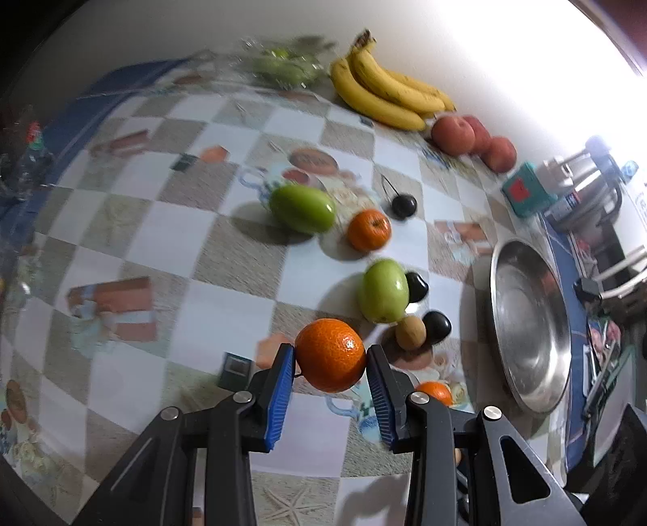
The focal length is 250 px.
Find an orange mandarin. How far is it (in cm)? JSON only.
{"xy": [330, 355], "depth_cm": 11.1}
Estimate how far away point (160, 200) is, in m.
0.18
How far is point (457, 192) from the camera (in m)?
0.29
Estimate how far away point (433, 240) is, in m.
0.24
